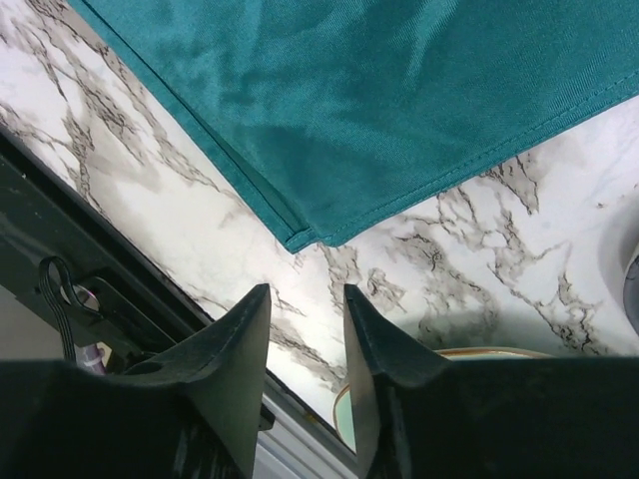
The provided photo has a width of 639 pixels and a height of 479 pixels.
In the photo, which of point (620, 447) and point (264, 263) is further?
point (264, 263)

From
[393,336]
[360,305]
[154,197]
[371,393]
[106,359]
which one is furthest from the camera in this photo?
[106,359]

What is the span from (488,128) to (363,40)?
5.7 centimetres

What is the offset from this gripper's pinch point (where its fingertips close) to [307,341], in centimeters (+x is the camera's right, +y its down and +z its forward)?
(-0.4, 4.8, 11.5)

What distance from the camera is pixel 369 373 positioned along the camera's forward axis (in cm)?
7.5

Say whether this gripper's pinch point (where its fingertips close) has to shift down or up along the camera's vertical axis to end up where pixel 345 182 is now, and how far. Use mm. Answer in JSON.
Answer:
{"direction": "up", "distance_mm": 46}

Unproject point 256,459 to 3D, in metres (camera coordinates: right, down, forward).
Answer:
(-0.071, 0.233, 0.415)

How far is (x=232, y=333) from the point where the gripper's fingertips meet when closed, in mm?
56

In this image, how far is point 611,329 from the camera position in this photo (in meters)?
0.198

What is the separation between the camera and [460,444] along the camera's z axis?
3.7 centimetres

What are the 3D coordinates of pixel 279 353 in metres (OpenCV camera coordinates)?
(-0.031, 0.080, 0.281)

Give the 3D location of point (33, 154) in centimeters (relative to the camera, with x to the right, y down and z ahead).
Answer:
(-16.0, -4.8, 21.4)

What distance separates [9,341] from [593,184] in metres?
0.472

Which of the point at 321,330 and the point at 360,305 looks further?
the point at 321,330

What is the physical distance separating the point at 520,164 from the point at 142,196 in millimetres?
187

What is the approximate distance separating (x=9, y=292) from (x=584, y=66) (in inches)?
15.51

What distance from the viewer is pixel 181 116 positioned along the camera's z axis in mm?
173

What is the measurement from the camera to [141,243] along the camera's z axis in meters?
0.240

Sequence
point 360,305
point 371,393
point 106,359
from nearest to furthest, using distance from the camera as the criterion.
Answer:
point 371,393
point 360,305
point 106,359

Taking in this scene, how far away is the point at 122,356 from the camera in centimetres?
32.1

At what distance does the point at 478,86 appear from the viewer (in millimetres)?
140

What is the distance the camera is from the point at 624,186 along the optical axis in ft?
0.498

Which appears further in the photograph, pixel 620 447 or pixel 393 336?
pixel 393 336

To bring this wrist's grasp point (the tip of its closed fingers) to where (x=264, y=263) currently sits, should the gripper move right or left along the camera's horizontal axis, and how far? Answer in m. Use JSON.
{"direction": "left", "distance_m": 0.027}

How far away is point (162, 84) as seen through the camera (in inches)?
6.53

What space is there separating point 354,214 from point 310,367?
0.144 m

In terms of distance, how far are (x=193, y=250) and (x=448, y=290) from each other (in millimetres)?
147
